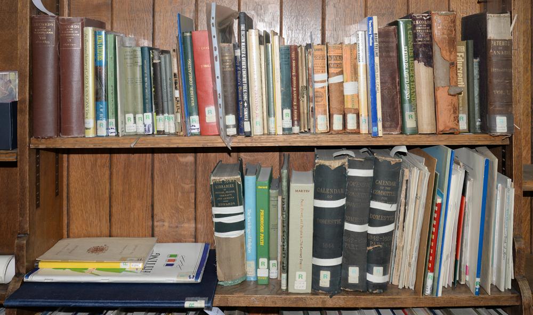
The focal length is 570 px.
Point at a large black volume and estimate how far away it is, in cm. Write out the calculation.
Position in the image: (328, 220)
Endpoints: (326, 291), (330, 150)
Apparent size = √((330 - 326)² + (291 - 150)²) = 141 px
True size ≈ 26.7 cm
Distance = focal length · true size / apparent size = 570 · 26.7 / 141 = 107.9 cm
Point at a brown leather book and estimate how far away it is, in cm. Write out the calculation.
Position in the image: (45, 75)
Endpoints: (44, 15), (46, 137)
Apparent size = √((46 - 44)² + (137 - 15)²) = 122 px
True size ≈ 23.1 cm
Distance = focal length · true size / apparent size = 570 · 23.1 / 122 = 107.9 cm
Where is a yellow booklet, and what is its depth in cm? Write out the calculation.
Position in the image: (98, 253)
Endpoints: (37, 258), (152, 249)
Apparent size = √((152 - 37)² + (258 - 249)²) = 115 px
True size ≈ 23.5 cm
Distance = focal length · true size / apparent size = 570 · 23.5 / 115 = 116.5 cm
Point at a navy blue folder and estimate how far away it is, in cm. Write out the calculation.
Position in the image: (119, 294)
Endpoints: (5, 300), (215, 288)
Apparent size = √((215 - 5)² + (300 - 288)²) = 210 px
True size ≈ 38.9 cm
Distance = focal length · true size / apparent size = 570 · 38.9 / 210 = 105.6 cm
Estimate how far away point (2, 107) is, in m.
1.106
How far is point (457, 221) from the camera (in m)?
1.078
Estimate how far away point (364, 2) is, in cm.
123.2
